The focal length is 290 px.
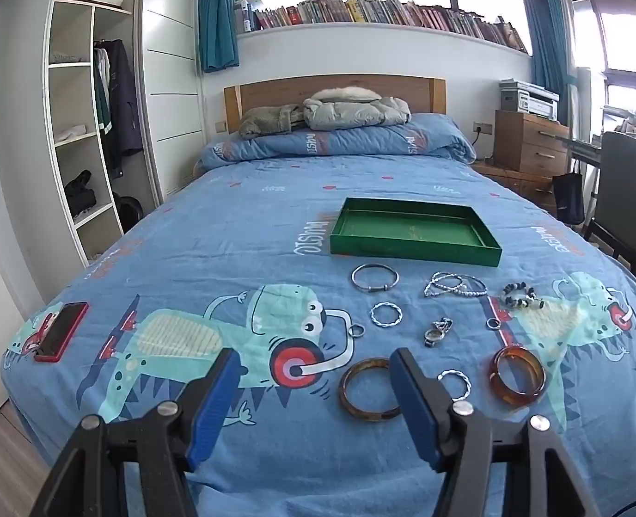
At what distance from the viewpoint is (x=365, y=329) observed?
340mm

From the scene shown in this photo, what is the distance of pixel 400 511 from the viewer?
0.488ft

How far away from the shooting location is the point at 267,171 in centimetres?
121.0

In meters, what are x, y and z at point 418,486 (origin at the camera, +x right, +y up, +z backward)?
(0.084, -0.186, -0.166)

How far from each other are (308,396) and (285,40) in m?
2.186

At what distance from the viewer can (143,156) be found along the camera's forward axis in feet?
4.402

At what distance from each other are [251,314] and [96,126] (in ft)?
4.370

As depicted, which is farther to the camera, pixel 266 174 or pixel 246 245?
pixel 266 174

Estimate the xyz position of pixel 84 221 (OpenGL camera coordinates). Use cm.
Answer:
(-103.9, 18.5, -94.6)

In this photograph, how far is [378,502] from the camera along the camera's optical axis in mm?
160

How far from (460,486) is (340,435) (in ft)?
0.706

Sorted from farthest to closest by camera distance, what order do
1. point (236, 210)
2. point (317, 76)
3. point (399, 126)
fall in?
point (317, 76), point (399, 126), point (236, 210)

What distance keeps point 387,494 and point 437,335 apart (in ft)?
0.652

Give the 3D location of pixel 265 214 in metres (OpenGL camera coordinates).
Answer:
(-0.132, 0.110, -0.698)

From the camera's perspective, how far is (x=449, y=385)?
25.2 centimetres

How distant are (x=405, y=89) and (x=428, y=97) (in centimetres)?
17.8

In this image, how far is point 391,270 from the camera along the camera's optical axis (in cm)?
43.5

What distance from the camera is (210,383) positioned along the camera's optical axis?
0.281 ft

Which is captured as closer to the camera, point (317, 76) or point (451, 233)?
point (451, 233)

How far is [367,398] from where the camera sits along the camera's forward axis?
257mm

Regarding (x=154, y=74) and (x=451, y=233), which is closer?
(x=451, y=233)

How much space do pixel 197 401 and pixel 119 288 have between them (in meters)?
0.528

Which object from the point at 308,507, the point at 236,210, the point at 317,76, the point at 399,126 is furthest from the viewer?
the point at 317,76
